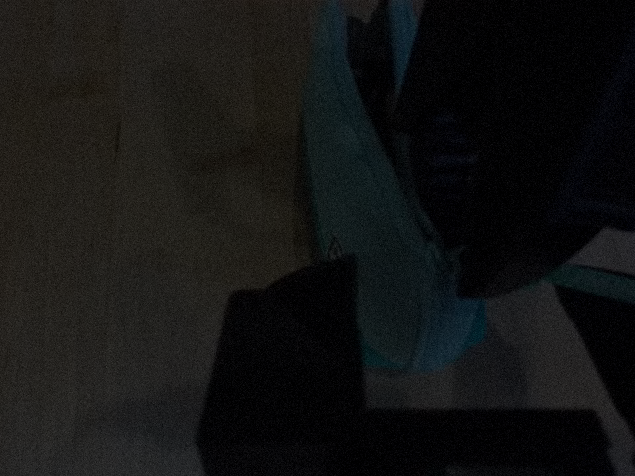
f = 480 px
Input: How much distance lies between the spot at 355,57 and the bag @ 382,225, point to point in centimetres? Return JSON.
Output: {"value_cm": 11.2}
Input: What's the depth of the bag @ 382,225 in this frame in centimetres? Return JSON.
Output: {"value_cm": 19.9}
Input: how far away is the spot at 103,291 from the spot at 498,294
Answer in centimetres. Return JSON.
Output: {"value_cm": 23.0}
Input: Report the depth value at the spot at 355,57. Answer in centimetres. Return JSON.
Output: {"value_cm": 26.2}
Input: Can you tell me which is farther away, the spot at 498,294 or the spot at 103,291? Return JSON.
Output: {"value": "spot at 103,291"}
